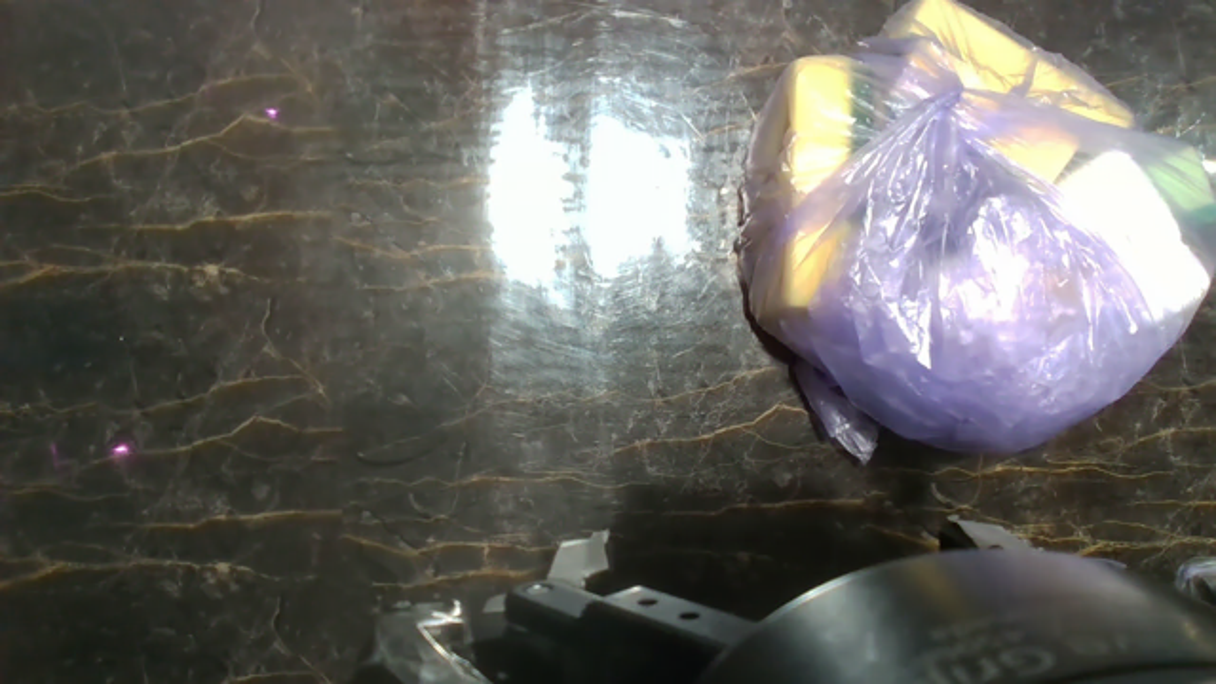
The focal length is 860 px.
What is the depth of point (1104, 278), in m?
0.30
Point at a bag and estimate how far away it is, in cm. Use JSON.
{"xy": [977, 249], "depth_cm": 30.1}
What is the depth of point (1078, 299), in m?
0.30
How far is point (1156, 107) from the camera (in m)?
0.42
